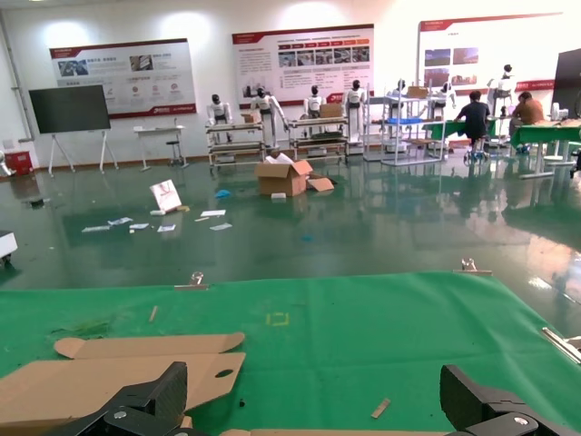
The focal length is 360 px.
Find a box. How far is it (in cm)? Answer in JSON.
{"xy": [277, 177], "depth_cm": 419.9}
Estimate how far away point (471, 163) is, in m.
6.243
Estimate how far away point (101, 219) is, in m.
3.998
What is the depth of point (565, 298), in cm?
222.2
